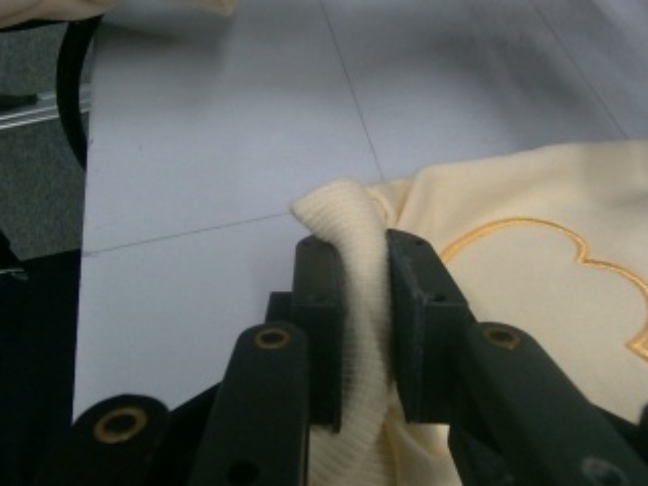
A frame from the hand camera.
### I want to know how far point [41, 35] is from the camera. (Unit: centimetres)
Approx. 115.6 cm

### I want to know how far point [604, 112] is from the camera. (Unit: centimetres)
Approx. 17.0 cm

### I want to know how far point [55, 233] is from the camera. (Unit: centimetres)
Approx. 90.0 cm

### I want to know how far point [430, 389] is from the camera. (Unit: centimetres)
Approx. 7.5 cm

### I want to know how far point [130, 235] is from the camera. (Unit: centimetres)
Approx. 15.1 cm

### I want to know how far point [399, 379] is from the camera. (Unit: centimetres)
Approx. 8.3 cm

